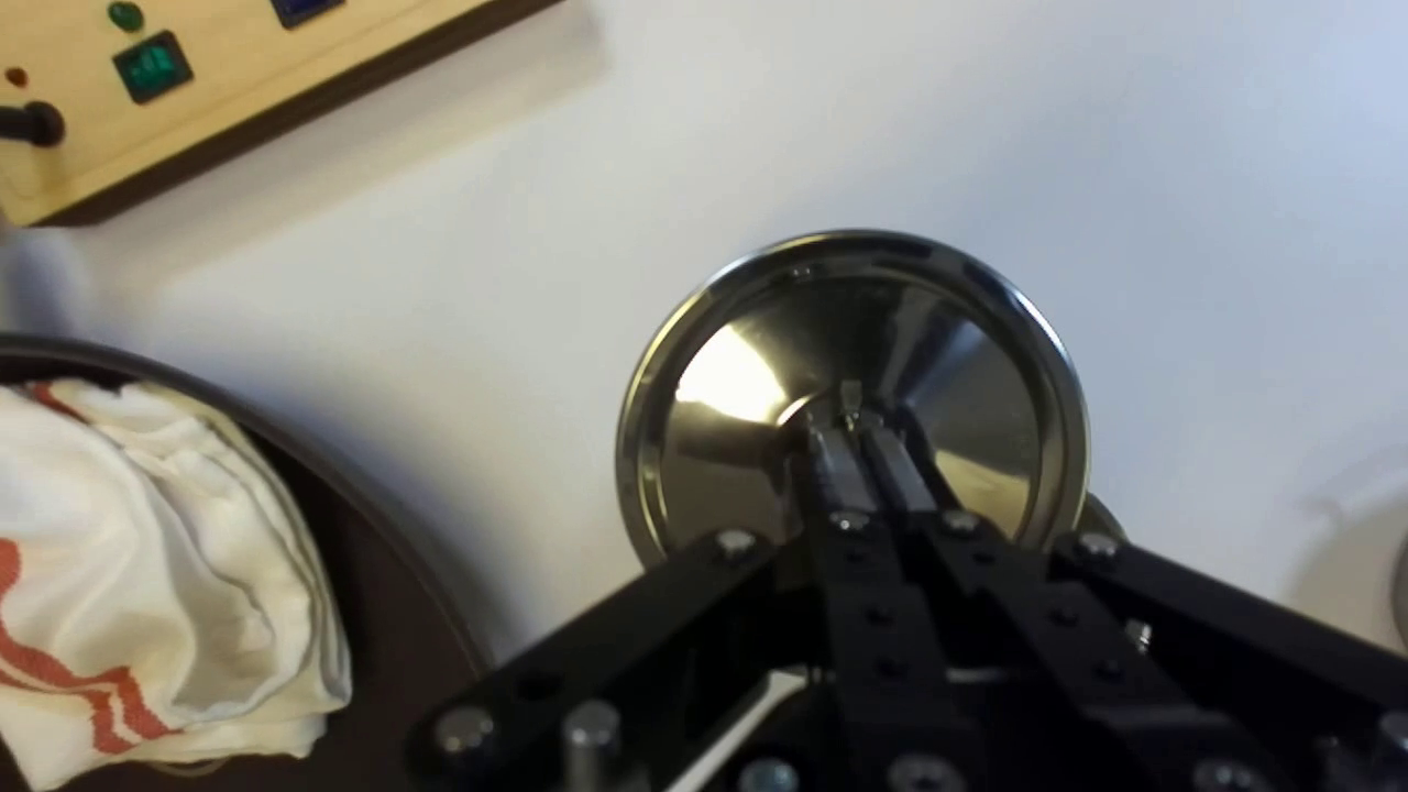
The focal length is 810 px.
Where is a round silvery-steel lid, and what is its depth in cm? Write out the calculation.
Location: (867, 311)
Opposite edges: (625, 402), (1079, 382)
Span in the image = √((1079 - 625)² + (402 - 382)²) = 454 px
Physical span ≈ 10.7 cm
Depth = focal length · physical span / span in the image = 810 · 10.7 / 454 = 19.1 cm
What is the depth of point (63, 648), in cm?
26.9
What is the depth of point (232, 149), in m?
0.275
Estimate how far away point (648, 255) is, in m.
0.277
